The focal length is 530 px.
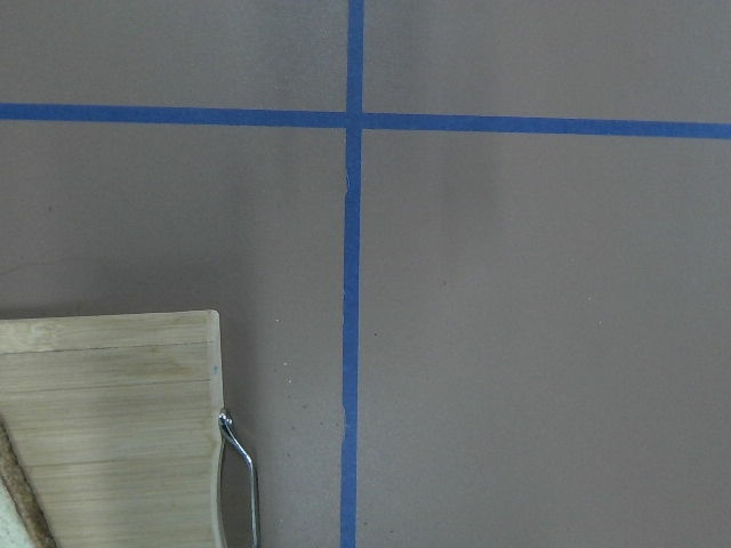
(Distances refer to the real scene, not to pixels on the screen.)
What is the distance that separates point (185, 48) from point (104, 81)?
55 mm

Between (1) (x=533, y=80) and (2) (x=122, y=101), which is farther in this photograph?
(1) (x=533, y=80)

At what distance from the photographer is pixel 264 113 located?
13.41 inches

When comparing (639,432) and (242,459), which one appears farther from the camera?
(639,432)

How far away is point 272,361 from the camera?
0.34m

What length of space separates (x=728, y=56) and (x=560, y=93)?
126 millimetres

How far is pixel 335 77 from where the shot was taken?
13.55 inches

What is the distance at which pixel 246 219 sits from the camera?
0.34 meters

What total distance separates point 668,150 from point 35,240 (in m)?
0.42

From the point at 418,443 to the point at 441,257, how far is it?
4.94 inches

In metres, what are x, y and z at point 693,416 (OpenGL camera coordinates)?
(0.230, -0.101, -0.368)

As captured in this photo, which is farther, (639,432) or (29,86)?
(639,432)

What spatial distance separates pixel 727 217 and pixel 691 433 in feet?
0.50

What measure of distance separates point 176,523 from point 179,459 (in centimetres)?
4.0

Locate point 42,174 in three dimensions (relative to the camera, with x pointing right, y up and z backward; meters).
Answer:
(-0.203, 0.062, -0.330)

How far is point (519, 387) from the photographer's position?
35.8 cm

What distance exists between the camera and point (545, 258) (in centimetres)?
35.8

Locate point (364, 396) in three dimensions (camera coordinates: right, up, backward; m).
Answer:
(-0.001, -0.083, -0.349)

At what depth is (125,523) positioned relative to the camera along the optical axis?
0.32 meters

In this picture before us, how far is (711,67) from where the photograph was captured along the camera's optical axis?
14.39 inches

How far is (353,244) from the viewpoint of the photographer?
13.65 inches
